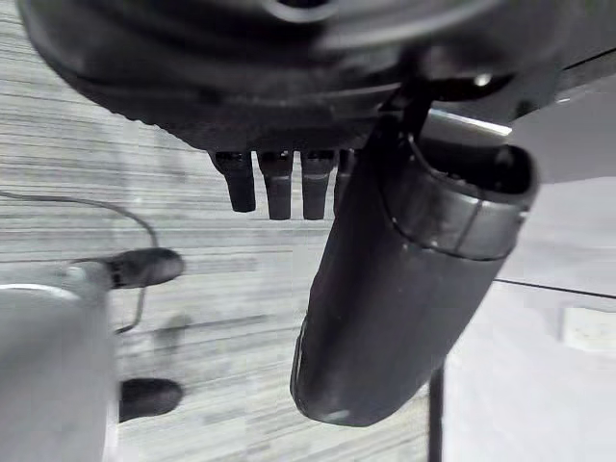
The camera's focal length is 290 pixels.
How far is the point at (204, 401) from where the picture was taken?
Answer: 24.5 inches
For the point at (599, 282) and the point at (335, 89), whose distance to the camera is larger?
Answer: the point at (599, 282)
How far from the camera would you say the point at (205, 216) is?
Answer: 24.0 inches
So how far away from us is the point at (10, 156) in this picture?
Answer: 19.0 inches
